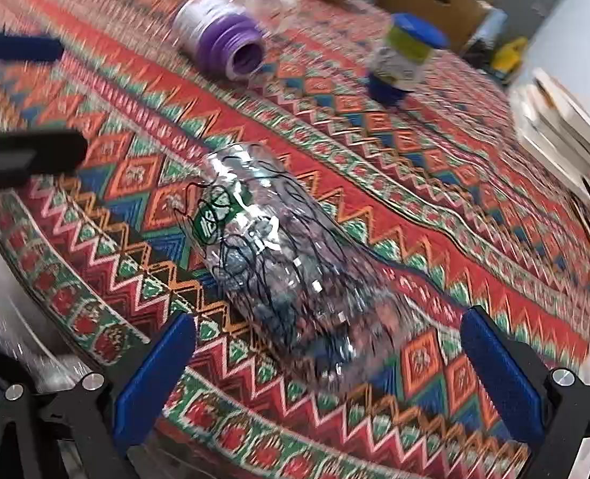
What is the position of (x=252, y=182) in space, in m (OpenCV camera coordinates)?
(-0.018, -0.024, 0.138)

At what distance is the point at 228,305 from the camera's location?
0.552 feet

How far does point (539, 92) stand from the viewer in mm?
460

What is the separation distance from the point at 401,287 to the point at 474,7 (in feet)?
3.762

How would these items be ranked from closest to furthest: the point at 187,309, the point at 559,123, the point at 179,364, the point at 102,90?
1. the point at 179,364
2. the point at 187,309
3. the point at 102,90
4. the point at 559,123

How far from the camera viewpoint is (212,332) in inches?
6.21

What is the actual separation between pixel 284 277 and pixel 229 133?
0.499ft

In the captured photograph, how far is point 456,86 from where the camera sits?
0.461 m

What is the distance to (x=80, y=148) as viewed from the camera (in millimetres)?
94

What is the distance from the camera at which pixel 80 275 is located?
0.485 ft

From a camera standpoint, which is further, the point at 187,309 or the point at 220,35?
the point at 220,35

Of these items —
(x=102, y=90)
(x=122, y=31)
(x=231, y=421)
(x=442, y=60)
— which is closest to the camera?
(x=231, y=421)

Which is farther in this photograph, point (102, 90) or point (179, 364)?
point (102, 90)

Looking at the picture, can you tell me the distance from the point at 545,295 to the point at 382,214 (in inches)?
7.58

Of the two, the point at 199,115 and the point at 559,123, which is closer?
the point at 199,115

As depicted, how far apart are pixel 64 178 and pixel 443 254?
0.274 meters

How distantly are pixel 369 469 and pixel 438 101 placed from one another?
0.429 m

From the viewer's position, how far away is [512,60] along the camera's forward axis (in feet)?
6.302

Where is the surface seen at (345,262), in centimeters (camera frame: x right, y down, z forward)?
(2.0, 0.9, 13.0)

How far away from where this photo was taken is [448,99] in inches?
16.05

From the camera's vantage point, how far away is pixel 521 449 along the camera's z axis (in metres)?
0.157

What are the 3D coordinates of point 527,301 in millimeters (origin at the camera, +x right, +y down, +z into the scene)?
(203, 60, 235)

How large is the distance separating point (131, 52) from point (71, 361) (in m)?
0.280
